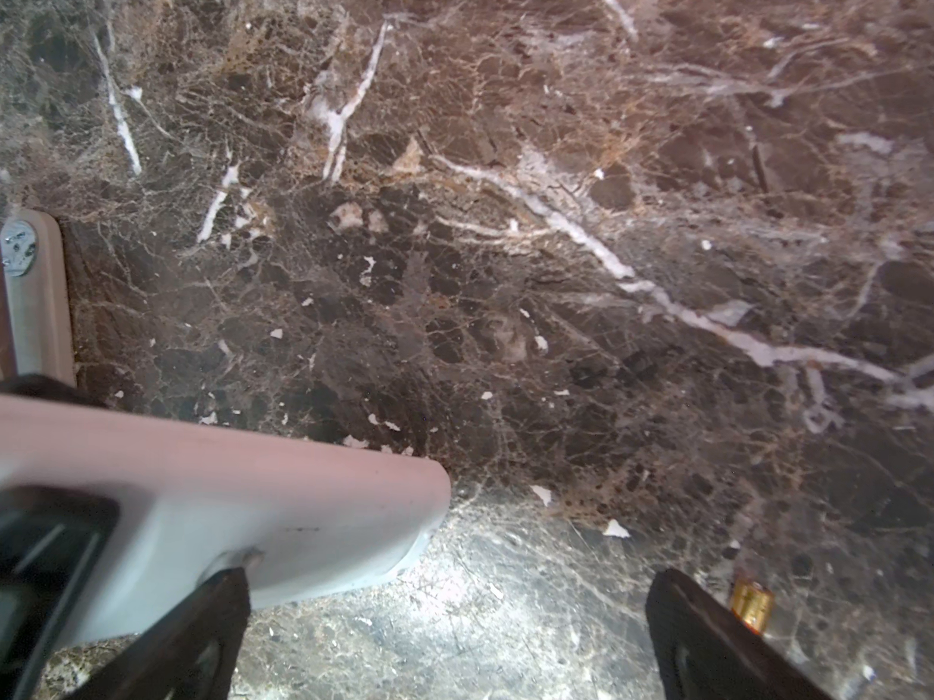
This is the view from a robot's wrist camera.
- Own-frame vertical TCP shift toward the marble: up
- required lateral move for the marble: right
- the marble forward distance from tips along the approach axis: 3.7 inches
